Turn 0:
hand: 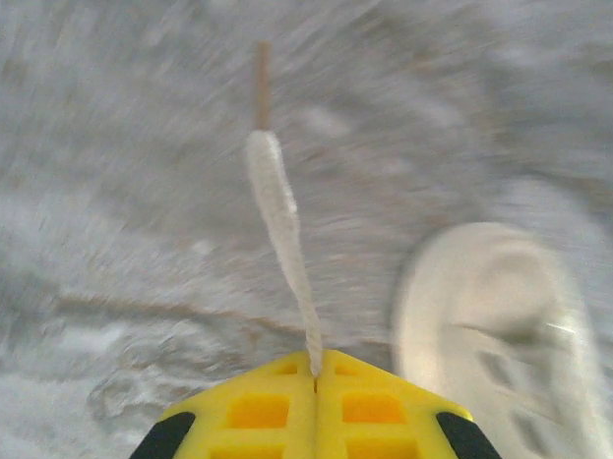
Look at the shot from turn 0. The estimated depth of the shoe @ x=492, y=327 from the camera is 197 mm.
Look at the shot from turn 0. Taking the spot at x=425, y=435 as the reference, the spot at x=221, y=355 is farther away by 176 mm.
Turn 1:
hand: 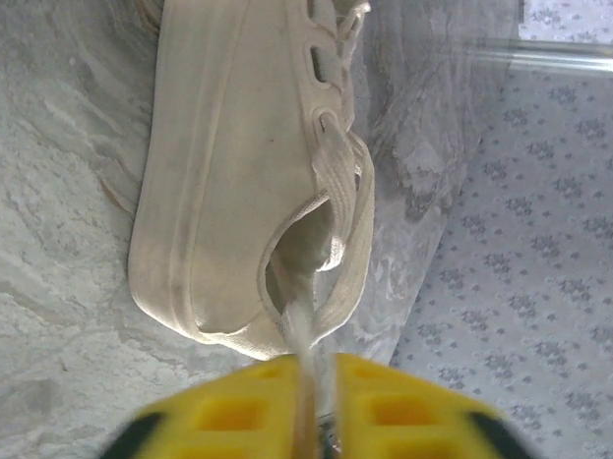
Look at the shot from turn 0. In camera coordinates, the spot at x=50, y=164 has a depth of 240 mm.
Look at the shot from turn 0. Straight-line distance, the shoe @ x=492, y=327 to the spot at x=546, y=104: 179 mm.
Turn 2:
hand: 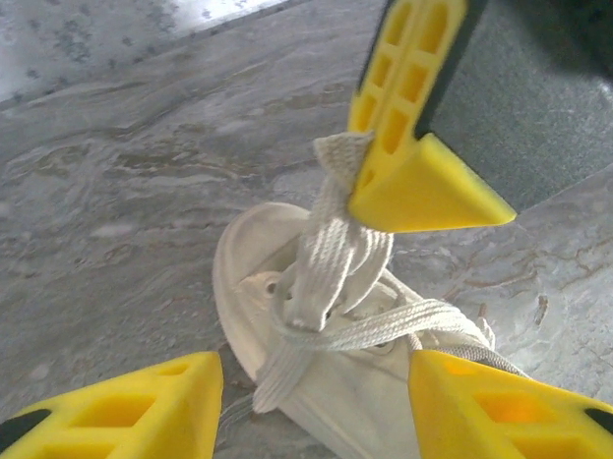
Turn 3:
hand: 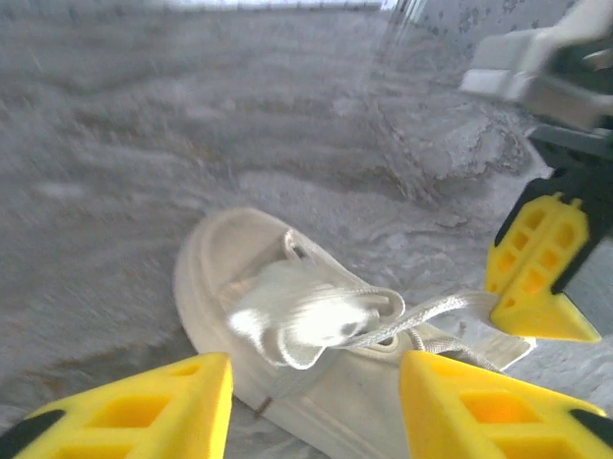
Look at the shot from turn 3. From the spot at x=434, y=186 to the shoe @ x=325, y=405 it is 287 mm.
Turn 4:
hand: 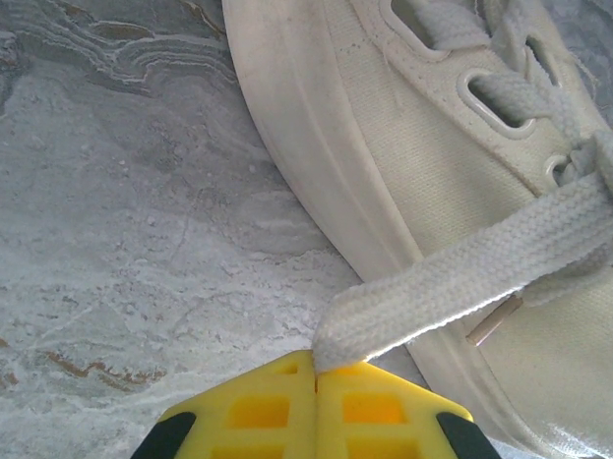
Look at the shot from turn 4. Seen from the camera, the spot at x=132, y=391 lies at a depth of 120 mm.
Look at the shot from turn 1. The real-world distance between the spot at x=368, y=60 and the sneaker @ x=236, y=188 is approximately 215 mm.
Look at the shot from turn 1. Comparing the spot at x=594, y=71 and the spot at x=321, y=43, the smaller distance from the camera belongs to the spot at x=321, y=43.
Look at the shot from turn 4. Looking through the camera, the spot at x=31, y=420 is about 109 mm away.
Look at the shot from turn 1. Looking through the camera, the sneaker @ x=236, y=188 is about 165 mm away.
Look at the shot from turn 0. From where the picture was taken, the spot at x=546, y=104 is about 274 mm away.
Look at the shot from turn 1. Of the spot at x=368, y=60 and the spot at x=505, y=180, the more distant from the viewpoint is the spot at x=505, y=180.
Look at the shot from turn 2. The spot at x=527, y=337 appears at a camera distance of 241 mm.
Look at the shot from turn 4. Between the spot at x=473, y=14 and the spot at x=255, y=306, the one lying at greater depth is the spot at x=255, y=306.
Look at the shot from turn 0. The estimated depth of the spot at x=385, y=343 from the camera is 241 mm.
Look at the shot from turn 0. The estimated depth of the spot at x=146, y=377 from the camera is 227 mm.
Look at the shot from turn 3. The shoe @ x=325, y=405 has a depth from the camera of 192 mm.
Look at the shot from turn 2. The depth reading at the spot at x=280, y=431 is 214 mm.
